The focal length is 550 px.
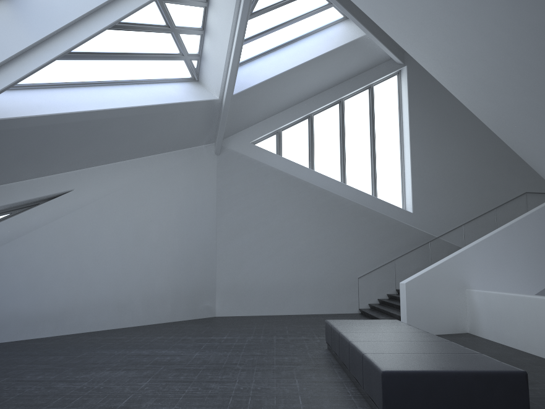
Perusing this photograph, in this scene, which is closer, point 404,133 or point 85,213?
point 85,213

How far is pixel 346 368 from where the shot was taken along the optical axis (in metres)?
8.32

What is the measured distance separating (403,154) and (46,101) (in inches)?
549

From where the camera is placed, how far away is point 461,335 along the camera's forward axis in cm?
1350

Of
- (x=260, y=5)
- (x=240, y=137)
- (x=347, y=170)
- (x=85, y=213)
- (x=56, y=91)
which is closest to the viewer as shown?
(x=56, y=91)

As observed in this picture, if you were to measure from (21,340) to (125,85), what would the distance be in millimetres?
7140

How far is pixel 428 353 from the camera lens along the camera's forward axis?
6843 mm

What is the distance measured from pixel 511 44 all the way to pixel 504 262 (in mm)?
6855

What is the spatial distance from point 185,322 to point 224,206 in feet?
14.2

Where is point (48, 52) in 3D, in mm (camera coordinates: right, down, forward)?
(-4425, -2995, 10683)

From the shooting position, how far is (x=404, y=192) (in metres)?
21.7

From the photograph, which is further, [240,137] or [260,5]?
[240,137]

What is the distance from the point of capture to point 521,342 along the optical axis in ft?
36.0

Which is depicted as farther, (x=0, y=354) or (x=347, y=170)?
(x=347, y=170)

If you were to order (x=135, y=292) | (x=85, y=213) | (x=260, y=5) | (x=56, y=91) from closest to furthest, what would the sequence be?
(x=56, y=91) → (x=85, y=213) → (x=135, y=292) → (x=260, y=5)

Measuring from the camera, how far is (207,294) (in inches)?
720

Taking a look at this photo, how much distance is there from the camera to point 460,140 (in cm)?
2207

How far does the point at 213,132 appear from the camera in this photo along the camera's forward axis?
18590 mm

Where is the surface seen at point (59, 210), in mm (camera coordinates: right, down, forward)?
(-5333, 155, 13575)

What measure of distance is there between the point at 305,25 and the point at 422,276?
9867mm

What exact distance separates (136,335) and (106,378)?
17.5ft

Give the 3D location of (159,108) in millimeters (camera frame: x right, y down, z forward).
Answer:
(-3177, -2690, 15271)

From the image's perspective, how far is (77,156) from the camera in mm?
13947
